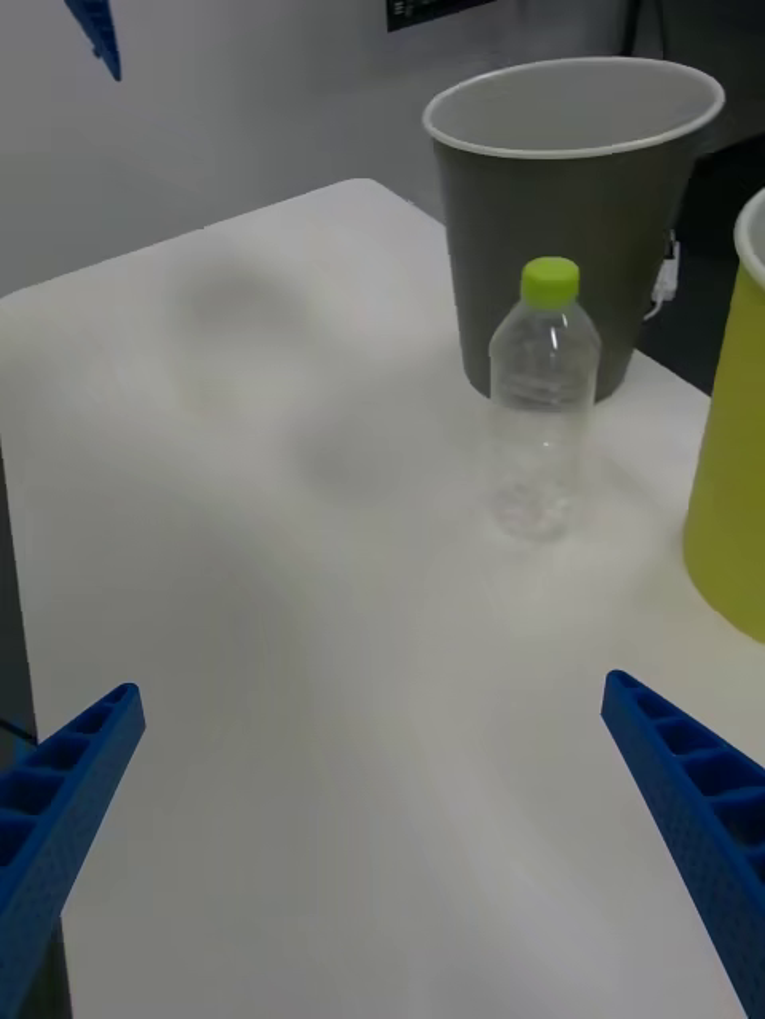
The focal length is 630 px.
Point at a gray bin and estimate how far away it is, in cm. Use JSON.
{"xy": [564, 206], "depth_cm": 41.3}
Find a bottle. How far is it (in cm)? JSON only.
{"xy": [545, 424], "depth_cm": 38.9}
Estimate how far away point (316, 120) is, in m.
1.686
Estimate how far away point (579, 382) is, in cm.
37.0
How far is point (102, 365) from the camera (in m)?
0.714
